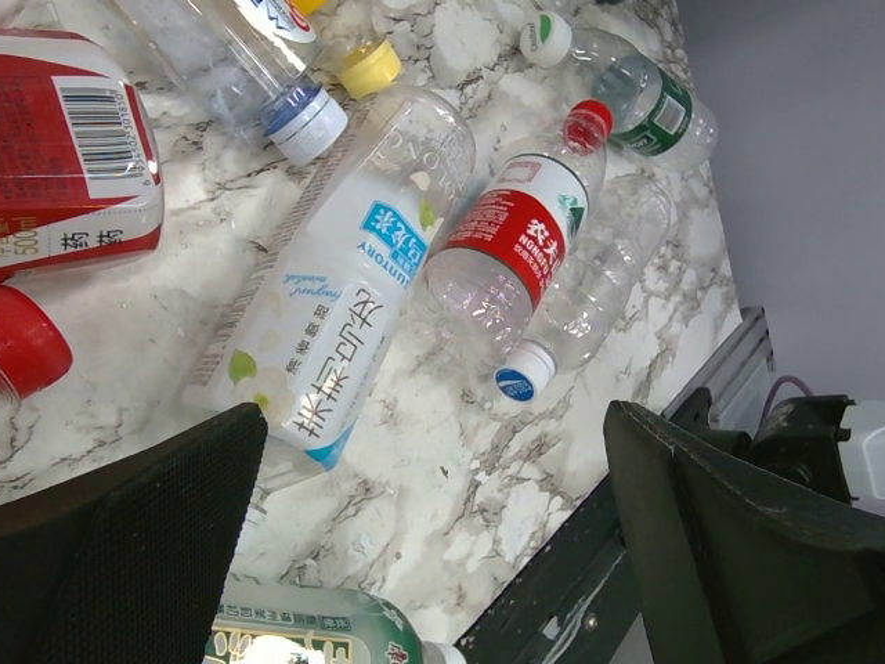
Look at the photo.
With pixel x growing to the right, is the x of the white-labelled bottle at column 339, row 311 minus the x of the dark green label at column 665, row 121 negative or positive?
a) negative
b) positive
a

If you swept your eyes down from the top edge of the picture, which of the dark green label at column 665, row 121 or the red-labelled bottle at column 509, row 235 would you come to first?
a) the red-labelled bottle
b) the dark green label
b

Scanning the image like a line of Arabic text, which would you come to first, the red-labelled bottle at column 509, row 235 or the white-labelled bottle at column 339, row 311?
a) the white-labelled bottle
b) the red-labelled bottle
b

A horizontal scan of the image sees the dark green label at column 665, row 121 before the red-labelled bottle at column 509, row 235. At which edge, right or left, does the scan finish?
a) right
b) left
b

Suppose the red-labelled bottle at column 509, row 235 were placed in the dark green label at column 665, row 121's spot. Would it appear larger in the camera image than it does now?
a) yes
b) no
b

